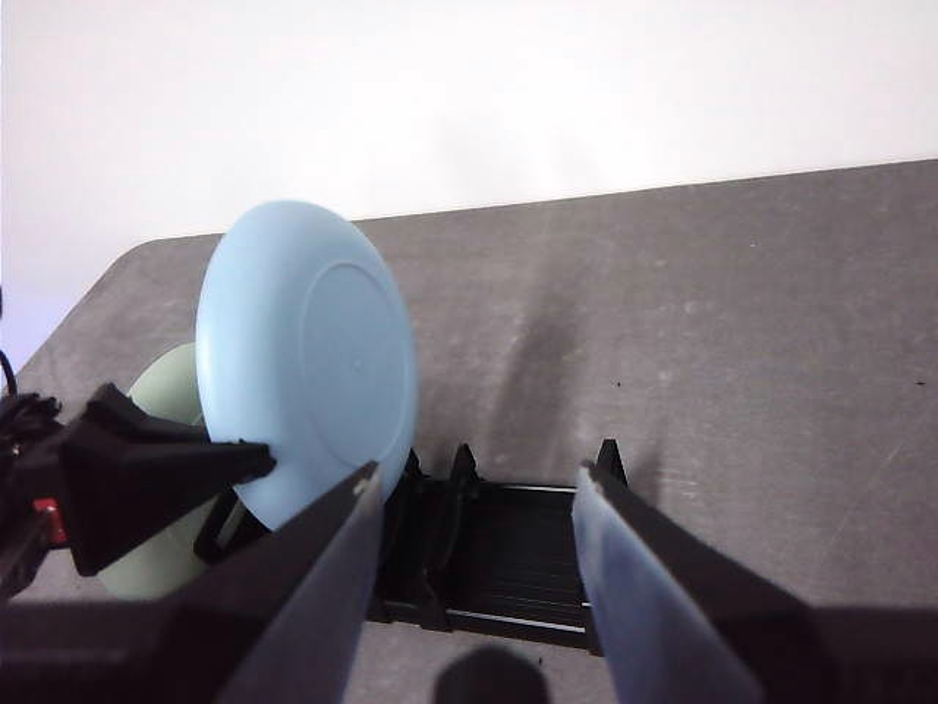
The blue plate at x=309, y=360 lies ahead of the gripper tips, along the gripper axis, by 20.1 cm.
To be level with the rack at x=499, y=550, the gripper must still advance 29.7 cm.
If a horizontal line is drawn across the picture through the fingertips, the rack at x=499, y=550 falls below it.
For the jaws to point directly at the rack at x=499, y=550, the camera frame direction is down.
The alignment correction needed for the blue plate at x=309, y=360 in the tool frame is 8.8 cm to the left and 5.6 cm down.
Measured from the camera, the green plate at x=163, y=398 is 44.9 cm away.
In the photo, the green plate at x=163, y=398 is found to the left of the gripper.
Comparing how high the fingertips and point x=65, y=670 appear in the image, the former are higher.
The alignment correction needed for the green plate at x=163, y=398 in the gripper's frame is 21.4 cm to the left and 12.1 cm down.
